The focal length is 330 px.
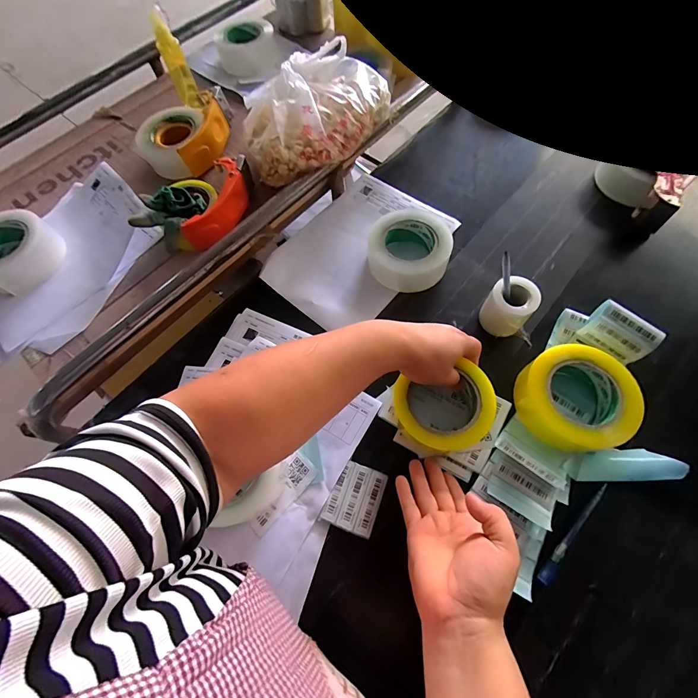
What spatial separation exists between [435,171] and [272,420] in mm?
570

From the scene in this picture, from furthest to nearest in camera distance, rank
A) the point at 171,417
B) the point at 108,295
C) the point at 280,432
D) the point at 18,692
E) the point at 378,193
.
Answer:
the point at 378,193, the point at 108,295, the point at 280,432, the point at 171,417, the point at 18,692

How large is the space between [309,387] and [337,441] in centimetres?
16.0

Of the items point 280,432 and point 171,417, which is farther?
point 280,432

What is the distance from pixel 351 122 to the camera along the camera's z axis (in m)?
0.51

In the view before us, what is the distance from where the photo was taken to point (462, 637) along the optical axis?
248 mm

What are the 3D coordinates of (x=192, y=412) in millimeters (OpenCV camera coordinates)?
(-121, 49, 258)

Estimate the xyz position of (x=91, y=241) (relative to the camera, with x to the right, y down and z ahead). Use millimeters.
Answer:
(-414, -173, 537)

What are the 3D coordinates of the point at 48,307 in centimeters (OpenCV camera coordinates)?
(-45.0, -6.2, 50.1)

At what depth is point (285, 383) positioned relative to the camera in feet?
0.93

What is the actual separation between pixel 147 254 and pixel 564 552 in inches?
27.21

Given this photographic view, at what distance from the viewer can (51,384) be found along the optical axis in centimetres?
41.3

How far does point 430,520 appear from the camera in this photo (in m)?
0.34

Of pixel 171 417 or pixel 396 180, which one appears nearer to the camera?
pixel 171 417

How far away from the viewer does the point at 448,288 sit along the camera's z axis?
519 mm

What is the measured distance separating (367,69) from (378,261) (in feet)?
1.07

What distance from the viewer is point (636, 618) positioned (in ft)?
1.13

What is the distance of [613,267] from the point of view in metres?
0.52

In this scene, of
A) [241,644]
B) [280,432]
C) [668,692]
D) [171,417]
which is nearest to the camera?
[241,644]

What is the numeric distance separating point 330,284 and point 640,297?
0.46m

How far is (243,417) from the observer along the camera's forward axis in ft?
0.86

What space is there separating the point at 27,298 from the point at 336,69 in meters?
0.63

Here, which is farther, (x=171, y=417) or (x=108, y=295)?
(x=108, y=295)
